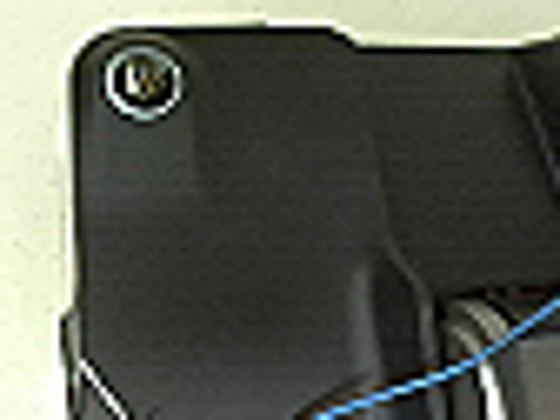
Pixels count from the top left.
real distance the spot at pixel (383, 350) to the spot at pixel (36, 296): 43.2 cm.
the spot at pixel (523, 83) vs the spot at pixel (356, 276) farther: The spot at pixel (523, 83).
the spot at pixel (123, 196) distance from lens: 42.6 cm.
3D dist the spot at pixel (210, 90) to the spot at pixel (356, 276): 17.4 cm.
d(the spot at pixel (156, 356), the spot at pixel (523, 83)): 41.0 cm.
